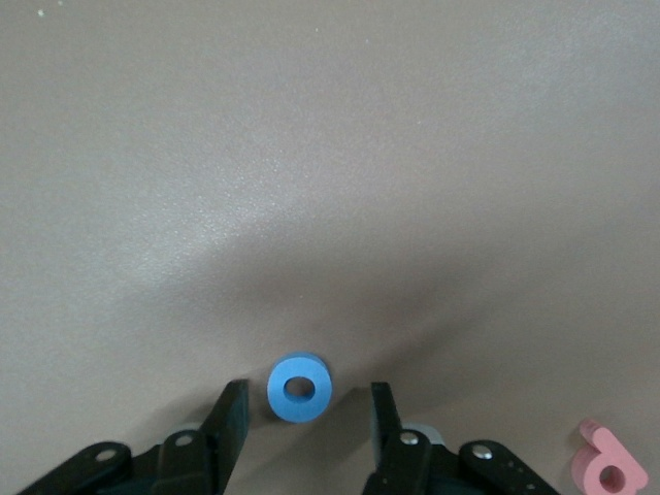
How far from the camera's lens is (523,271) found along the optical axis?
0.543 feet

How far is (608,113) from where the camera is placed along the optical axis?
0.17m

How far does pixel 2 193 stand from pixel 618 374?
0.841 feet

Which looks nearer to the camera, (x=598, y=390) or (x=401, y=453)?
(x=401, y=453)

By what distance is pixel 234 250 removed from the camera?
0.504 feet

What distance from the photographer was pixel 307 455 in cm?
15.8

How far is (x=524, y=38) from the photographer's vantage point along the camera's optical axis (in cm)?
16.3

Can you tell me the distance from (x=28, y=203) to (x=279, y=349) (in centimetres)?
10.8

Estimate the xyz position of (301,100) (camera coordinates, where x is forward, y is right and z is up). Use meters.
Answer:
(0.155, -0.012, 0.059)

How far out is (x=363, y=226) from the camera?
158mm

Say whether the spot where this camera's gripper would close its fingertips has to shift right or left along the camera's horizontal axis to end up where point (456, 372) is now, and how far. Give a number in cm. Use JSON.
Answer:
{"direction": "right", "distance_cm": 6.1}

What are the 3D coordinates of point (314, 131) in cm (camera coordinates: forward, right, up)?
(15.6, -0.7, 4.7)

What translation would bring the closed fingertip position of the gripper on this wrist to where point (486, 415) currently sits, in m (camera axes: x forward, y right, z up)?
(0.001, 0.074, -0.006)

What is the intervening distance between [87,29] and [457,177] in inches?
5.98

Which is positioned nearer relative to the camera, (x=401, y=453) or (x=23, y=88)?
(x=401, y=453)

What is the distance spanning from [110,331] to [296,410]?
3.00 inches

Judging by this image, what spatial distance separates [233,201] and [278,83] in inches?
1.94

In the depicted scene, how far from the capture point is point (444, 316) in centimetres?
16.2

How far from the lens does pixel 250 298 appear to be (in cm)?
15.5

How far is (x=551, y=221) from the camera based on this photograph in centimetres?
16.6

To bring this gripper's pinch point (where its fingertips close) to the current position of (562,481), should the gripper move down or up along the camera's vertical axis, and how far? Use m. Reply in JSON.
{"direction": "down", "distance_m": 0.036}

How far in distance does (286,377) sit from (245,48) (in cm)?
12.7

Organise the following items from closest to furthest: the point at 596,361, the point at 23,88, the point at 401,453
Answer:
the point at 401,453 → the point at 23,88 → the point at 596,361

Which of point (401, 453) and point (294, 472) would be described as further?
point (294, 472)

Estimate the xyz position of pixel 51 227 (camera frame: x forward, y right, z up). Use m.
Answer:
(0.147, -0.105, 0.009)

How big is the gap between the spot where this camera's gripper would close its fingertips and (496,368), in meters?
0.08

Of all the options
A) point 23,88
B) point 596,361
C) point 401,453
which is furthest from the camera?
point 596,361
